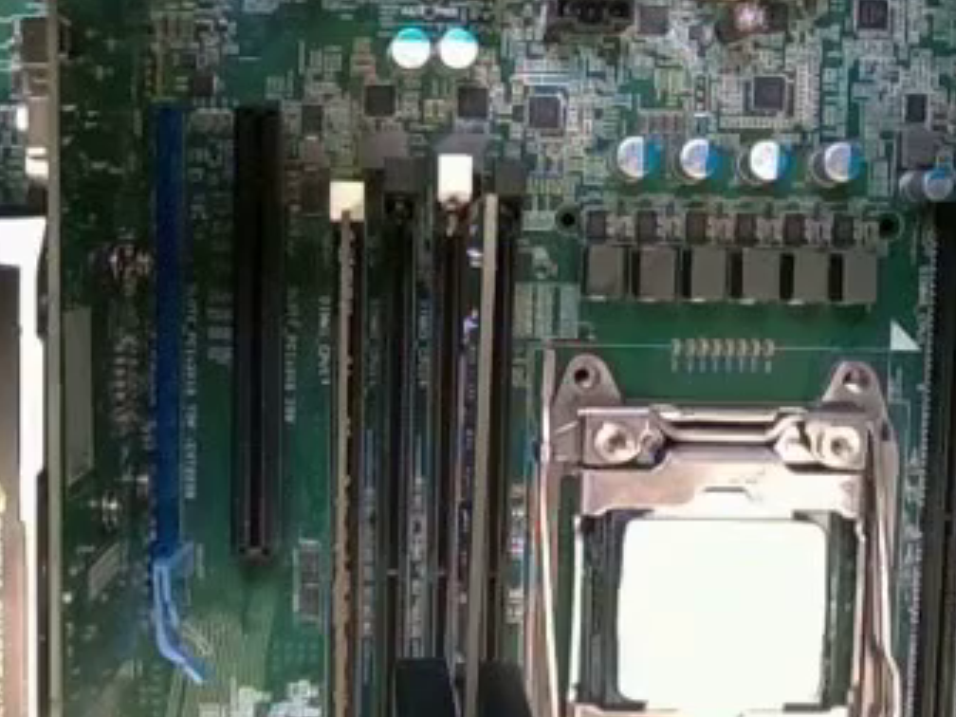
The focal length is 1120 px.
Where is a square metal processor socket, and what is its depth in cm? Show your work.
Position in the image: (721, 601)
Edge pixels: (617, 618), (825, 625)
Span in the image = sqrt((825 - 617)^2 + (625 - 618)^2) = 208 px
Actual span: about 4.3 cm
Distance from the camera = focal length * actual span / span in the image = 1120 * 4.3 / 208 = 23.2 cm
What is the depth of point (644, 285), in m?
0.23
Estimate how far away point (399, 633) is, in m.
0.23
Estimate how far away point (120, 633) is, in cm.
19.7
